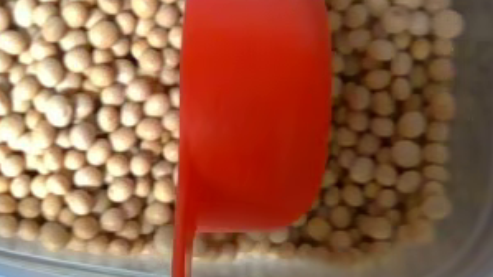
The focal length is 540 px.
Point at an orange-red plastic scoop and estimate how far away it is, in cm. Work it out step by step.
Pixel: (254, 58)
Opposite edges: (178, 162), (323, 168)
Size in the image = √((323 − 178)² + (168 − 162)²) = 145 px
Actual size ≈ 2.9 cm
Depth = focal length × actual size / size in the image = 540 × 2.9 / 145 = 10.8 cm
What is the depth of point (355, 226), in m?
0.153
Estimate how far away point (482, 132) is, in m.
0.129
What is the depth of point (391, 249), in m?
0.142
